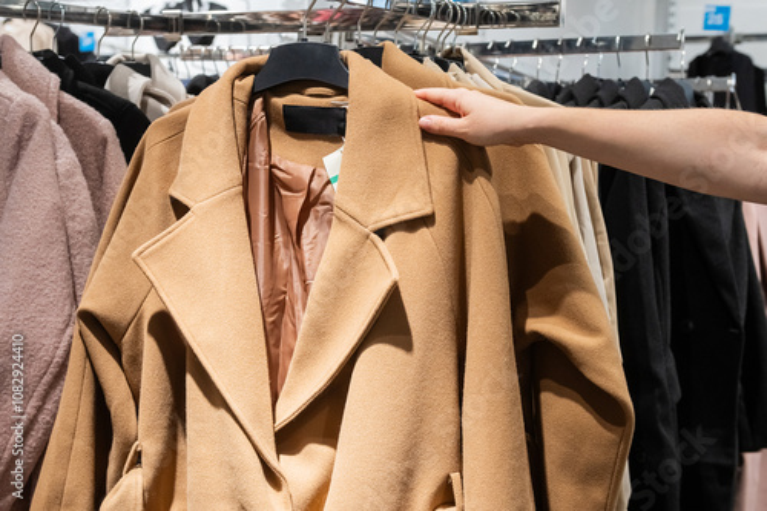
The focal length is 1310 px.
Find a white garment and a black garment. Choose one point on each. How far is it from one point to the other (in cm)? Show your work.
White garment: pixel (146, 86), depth ≈ 242.1 cm
Black garment: pixel (100, 102), depth ≈ 230.6 cm
Offset across the image ≈ 7.3 cm
Depth offset = 242.1 - 230.6 = 11.5 cm
Total distance = √(offset across the image² + depth offset²) = √(7.3² + 11.5²) = 13.6 cm
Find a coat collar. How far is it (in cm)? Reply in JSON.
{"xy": [226, 257], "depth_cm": 195.6}
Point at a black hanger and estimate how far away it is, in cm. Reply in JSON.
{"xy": [302, 66], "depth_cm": 205.1}
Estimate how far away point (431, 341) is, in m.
1.899
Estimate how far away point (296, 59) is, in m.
2.052
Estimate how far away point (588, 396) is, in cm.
196.3
